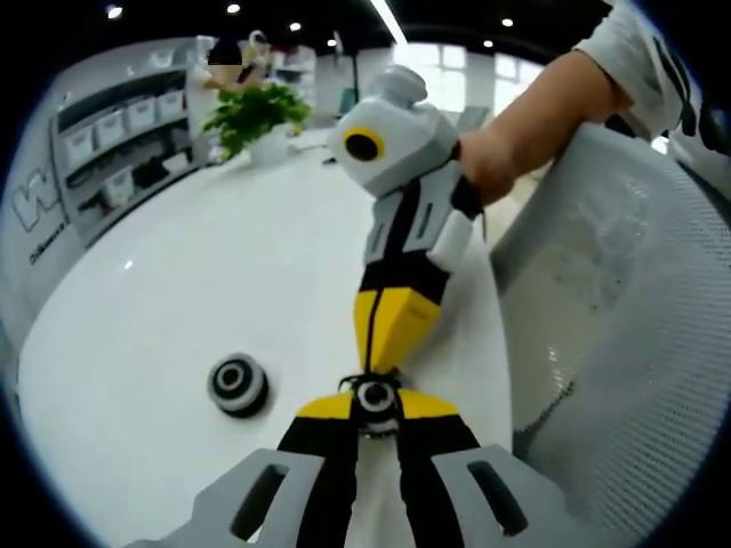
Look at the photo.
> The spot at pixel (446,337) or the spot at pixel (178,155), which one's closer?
the spot at pixel (446,337)
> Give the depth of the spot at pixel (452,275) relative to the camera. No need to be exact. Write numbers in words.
twenty-three centimetres
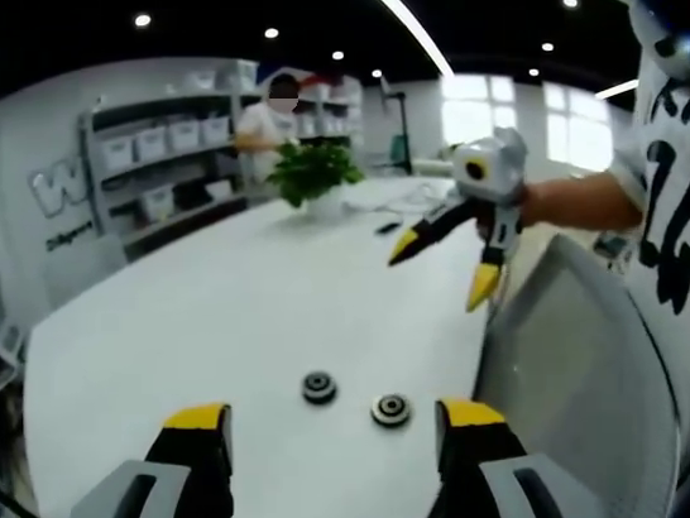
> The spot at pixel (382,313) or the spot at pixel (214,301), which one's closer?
the spot at pixel (382,313)
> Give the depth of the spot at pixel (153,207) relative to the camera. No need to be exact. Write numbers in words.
one hundred eighty-six centimetres
